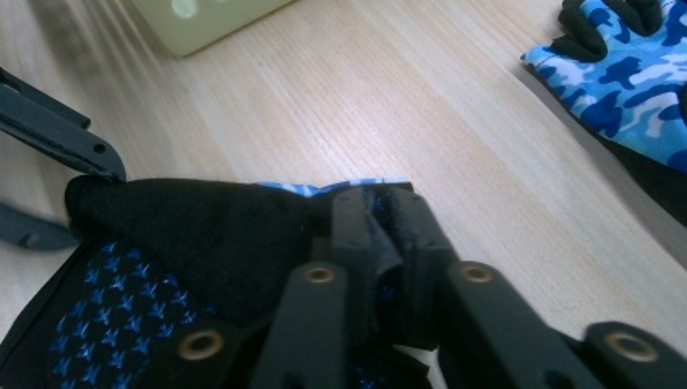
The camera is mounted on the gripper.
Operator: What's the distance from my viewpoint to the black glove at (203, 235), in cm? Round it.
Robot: 10 centimeters
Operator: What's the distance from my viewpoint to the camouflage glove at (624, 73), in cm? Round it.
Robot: 12 centimeters
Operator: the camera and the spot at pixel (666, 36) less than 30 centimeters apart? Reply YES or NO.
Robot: YES
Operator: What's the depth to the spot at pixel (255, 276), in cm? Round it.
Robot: 9 centimeters
